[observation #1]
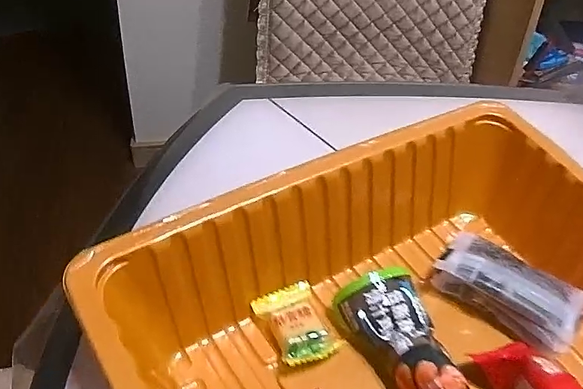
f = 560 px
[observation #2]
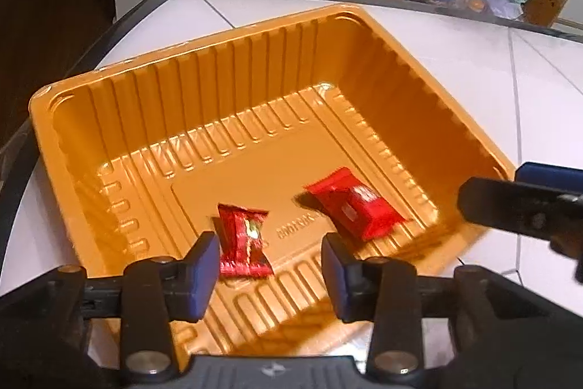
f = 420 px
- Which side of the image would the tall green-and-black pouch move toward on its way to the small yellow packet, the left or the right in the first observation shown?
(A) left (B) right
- A
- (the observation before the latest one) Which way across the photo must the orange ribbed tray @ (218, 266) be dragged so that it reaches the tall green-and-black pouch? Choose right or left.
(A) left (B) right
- B
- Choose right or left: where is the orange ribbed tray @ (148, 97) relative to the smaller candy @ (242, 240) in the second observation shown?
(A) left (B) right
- A
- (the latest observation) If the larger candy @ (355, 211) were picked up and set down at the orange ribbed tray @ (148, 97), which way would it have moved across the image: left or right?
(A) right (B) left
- B
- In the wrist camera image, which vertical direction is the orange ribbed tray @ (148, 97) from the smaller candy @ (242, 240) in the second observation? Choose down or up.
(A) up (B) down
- A
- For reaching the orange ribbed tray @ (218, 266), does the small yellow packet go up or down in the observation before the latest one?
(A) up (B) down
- A
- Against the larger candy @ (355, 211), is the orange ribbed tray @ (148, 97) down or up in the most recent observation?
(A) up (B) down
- A
